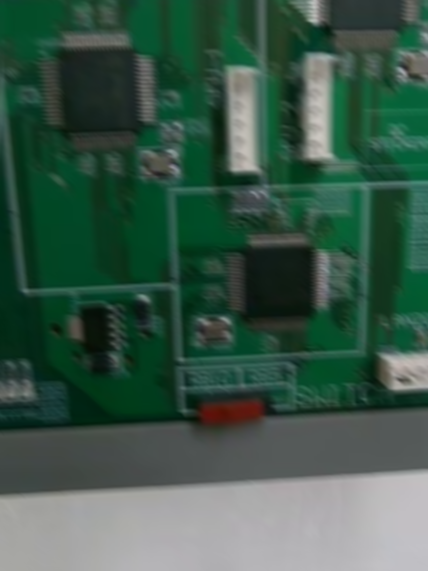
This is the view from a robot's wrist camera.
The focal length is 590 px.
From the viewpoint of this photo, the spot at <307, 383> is 8cm away.
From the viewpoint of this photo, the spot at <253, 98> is 7cm away.
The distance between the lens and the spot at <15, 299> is 8cm.
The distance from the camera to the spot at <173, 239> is 8cm.
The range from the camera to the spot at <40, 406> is 8cm.
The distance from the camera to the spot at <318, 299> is 8cm.
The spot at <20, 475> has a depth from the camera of 8cm.
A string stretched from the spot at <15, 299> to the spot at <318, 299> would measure 4cm.
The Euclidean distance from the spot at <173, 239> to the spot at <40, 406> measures 3cm.
